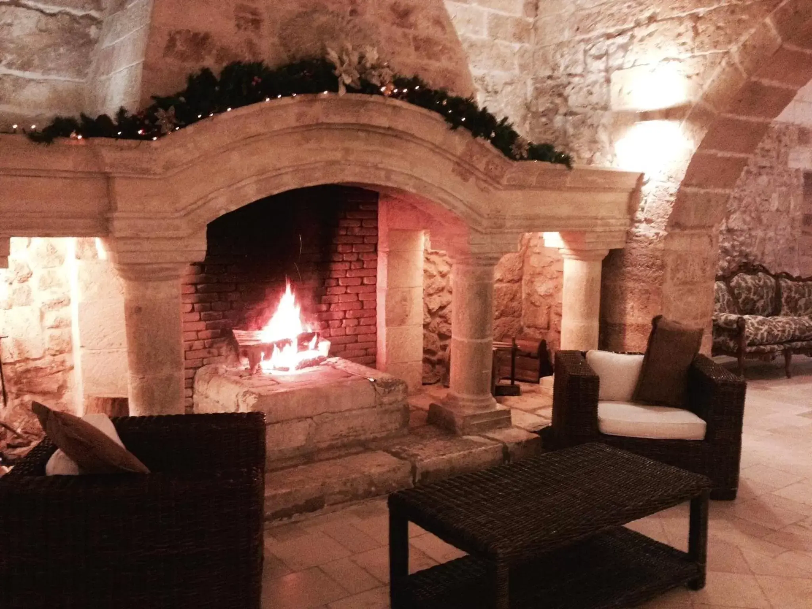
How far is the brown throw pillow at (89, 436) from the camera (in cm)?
235.2
